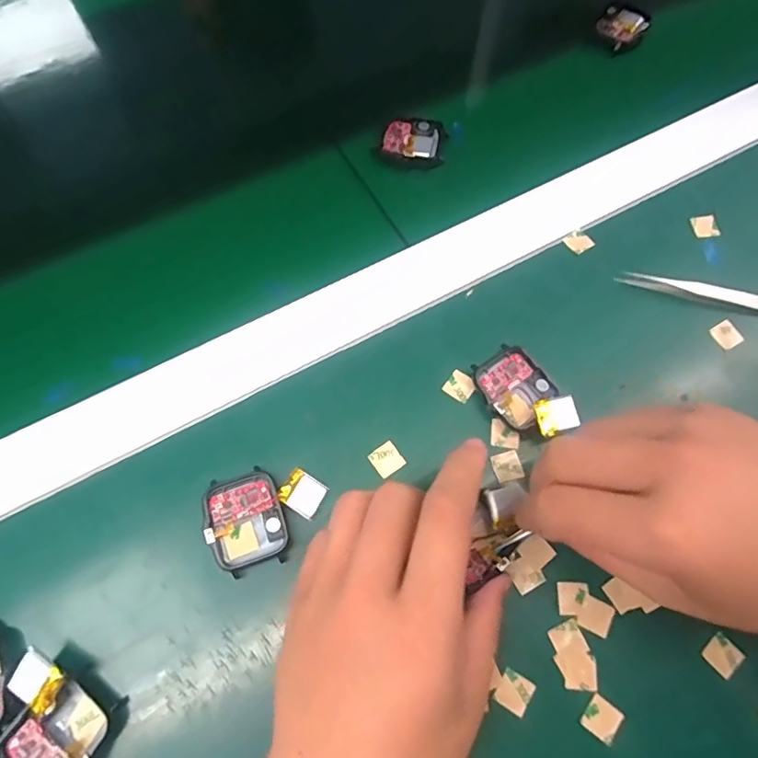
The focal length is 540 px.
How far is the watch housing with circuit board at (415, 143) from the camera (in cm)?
36.8
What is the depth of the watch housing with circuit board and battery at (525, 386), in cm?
29.5
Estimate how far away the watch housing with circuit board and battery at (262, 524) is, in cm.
27.1
